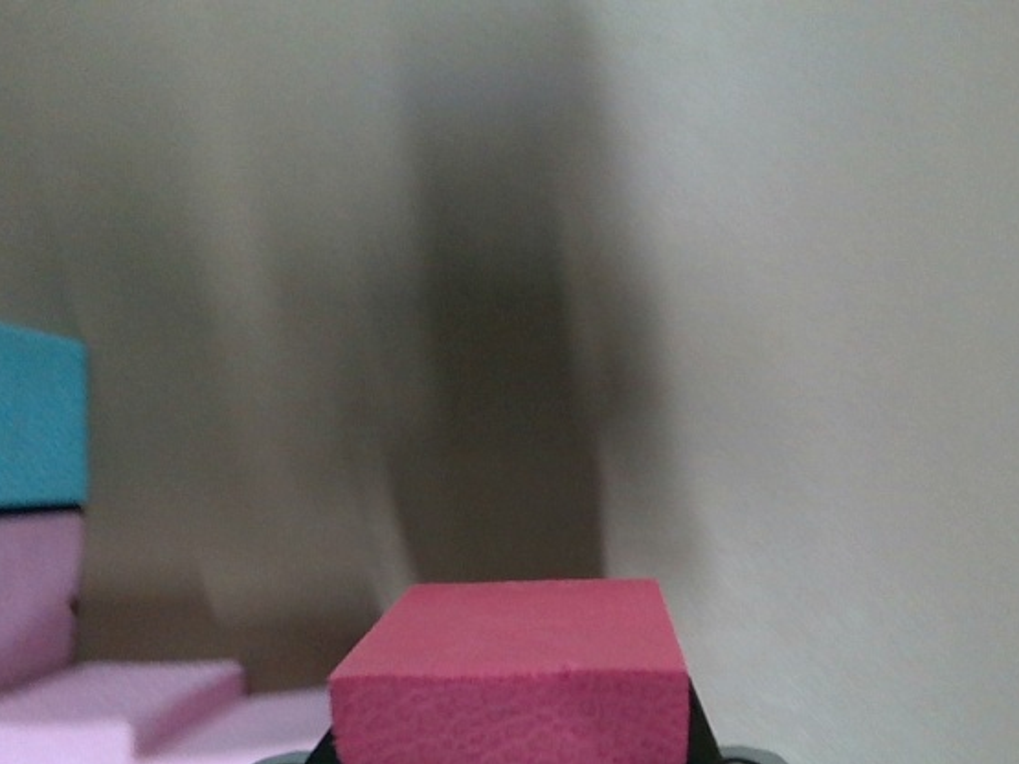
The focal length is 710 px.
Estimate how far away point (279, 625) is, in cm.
25.6
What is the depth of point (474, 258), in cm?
25.7
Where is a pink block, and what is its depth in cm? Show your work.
Position in the image: (511, 717)
Opposite edges: (335, 730), (687, 730)
Apparent span = 687 - 335 = 352 px
True span ~ 5.6 cm
Depth = focal length * true span / apparent span = 710 * 5.6 / 352 = 11.3 cm
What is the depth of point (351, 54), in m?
0.265
